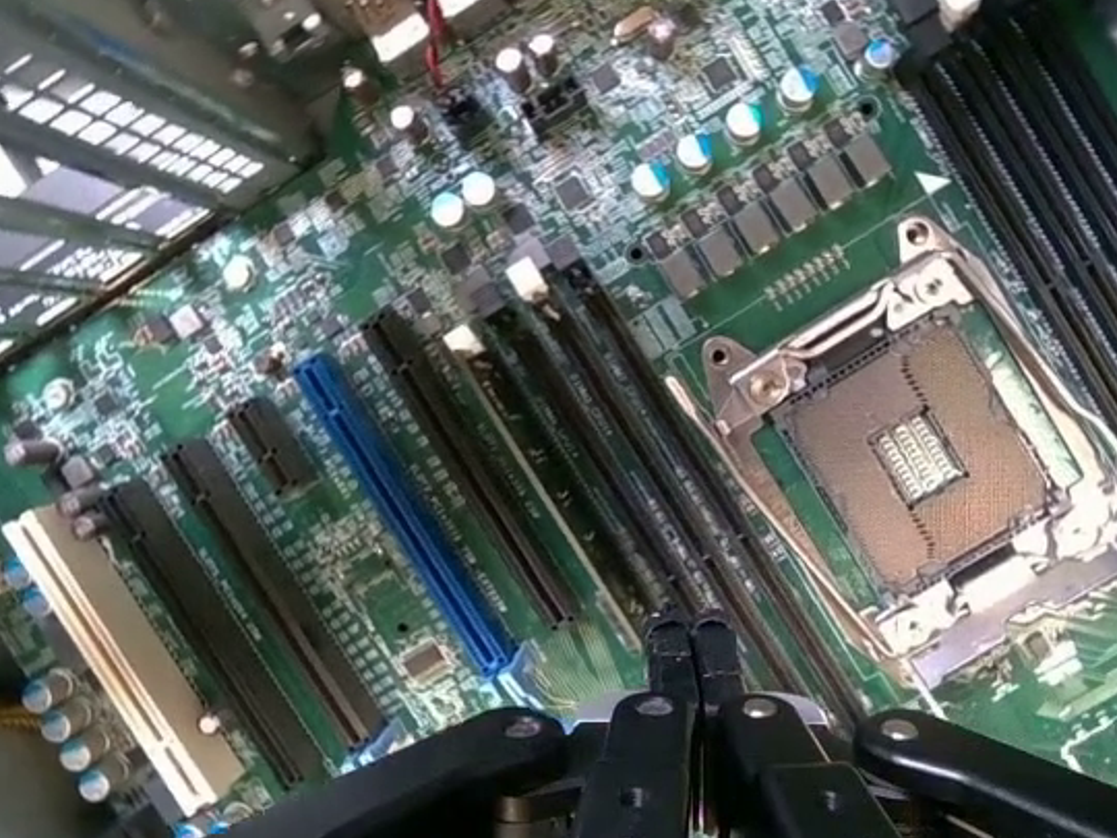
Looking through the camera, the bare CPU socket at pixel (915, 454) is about 7.9 inches away.
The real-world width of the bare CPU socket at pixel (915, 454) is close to 1.9 inches.
